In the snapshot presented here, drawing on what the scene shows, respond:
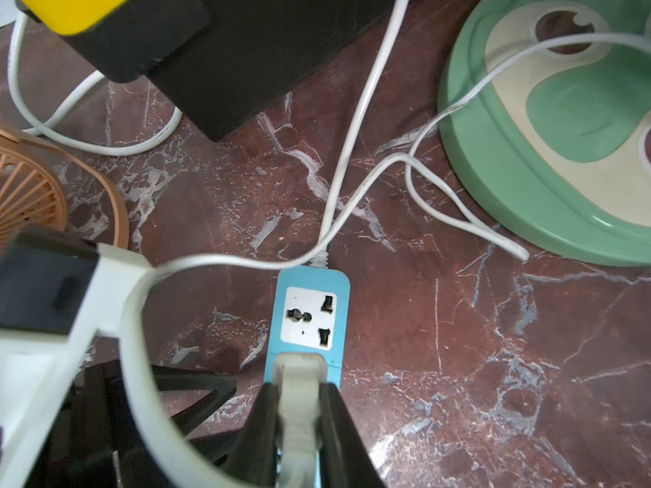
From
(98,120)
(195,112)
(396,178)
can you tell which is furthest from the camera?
(98,120)

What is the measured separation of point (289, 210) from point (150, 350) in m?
0.157

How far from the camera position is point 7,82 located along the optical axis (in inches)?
10.49

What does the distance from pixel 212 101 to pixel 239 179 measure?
0.197 ft

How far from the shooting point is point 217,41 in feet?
0.500

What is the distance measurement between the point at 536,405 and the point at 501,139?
16.3 cm

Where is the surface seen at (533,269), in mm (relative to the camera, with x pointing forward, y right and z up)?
(205, 142, -16)

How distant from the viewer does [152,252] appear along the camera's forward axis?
8.88 inches

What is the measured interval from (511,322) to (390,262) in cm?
8.7

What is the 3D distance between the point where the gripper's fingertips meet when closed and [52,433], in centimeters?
10.9

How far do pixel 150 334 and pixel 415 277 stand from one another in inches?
8.53

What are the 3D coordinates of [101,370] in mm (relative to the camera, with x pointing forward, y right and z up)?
(140, -124, -65)

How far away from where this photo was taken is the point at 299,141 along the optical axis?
0.230m

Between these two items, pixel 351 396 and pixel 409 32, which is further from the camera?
pixel 409 32

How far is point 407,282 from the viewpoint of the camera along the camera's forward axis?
0.684 feet

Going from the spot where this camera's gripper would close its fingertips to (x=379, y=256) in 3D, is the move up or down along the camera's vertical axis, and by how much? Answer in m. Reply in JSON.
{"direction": "up", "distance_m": 0.041}

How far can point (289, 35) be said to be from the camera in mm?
183

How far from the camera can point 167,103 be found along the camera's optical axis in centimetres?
24.6

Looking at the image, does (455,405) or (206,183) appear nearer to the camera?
(455,405)

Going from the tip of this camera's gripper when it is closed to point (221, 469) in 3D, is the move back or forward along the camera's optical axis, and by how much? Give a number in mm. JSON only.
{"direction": "back", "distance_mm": 37}

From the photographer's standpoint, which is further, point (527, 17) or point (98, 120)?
point (98, 120)

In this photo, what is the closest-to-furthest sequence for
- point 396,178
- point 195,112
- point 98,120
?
point 195,112, point 396,178, point 98,120

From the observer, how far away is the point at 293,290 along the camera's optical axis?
18.3 cm

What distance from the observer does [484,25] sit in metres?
0.208

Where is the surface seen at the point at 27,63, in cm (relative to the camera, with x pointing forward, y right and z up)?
(26.7, -32.9, 18.6)

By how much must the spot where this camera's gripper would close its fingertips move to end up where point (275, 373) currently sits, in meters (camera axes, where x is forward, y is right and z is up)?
(0.001, -0.009, 0.007)

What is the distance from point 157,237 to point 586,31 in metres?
0.340
